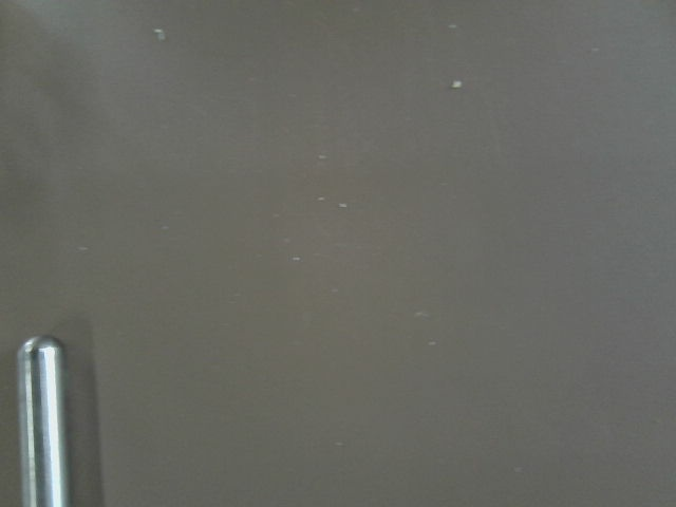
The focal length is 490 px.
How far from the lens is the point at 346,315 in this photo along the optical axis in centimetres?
27.7

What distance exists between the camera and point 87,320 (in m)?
0.287

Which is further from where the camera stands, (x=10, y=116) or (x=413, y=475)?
(x=10, y=116)

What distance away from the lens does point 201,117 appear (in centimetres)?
29.1

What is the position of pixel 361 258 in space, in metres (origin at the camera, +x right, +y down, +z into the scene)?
(0.013, 0.001, 0.279)

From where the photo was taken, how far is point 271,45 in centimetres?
29.1

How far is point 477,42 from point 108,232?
0.795 feet

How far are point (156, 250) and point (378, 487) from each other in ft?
0.601

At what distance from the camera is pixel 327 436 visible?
0.273 meters

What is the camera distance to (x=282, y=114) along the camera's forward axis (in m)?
0.288

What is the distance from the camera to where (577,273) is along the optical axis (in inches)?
10.64

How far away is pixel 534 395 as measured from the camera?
0.876 feet

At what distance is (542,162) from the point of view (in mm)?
276

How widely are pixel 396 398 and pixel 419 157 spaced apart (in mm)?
136

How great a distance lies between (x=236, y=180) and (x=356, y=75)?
0.093 meters

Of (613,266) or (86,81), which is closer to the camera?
(613,266)

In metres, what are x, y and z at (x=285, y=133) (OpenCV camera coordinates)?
(-0.031, -0.072, 0.287)

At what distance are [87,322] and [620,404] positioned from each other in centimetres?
30.2

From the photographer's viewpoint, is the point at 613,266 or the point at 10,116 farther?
the point at 10,116

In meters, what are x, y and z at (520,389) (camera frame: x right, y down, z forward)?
(0.099, 0.072, 0.268)

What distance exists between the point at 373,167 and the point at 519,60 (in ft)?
0.339
